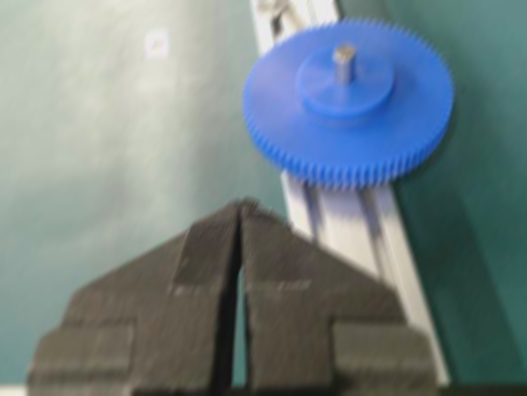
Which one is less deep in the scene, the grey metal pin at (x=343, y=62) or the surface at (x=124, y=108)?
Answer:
the grey metal pin at (x=343, y=62)
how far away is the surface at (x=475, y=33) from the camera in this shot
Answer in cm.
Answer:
41.1 cm
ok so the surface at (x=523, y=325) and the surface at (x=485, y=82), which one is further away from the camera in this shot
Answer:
the surface at (x=485, y=82)
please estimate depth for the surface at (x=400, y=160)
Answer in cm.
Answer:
30.0 cm
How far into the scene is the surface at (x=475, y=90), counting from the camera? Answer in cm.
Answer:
38.2 cm
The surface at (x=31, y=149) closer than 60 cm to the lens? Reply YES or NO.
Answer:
YES
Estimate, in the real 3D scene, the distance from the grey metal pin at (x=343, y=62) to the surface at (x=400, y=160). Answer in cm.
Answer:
6.0 cm
